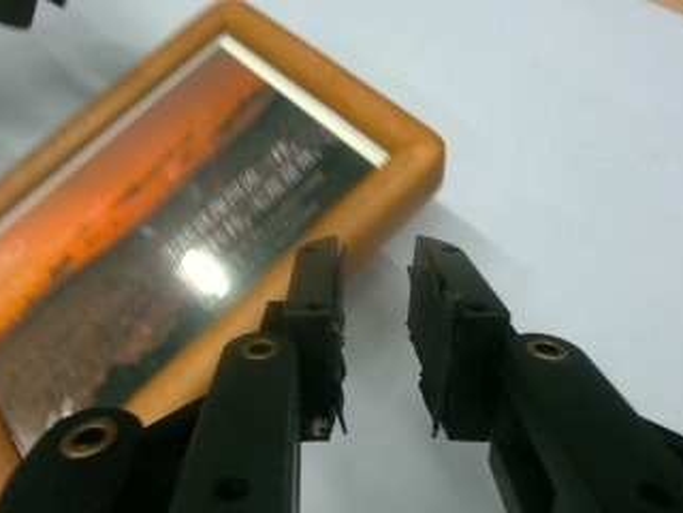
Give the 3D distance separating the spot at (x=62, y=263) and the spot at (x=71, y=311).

roughly 1.8 cm

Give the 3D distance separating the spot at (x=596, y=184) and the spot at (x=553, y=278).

roughly 5.9 cm

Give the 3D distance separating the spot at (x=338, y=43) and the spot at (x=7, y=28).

roughly 20.4 cm

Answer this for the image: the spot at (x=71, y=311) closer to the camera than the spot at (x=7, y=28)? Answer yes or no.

yes

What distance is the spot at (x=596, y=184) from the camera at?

roughly 21.6 cm

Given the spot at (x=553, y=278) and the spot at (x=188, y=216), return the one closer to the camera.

the spot at (x=188, y=216)

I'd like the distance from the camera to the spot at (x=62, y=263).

roughly 15.4 cm

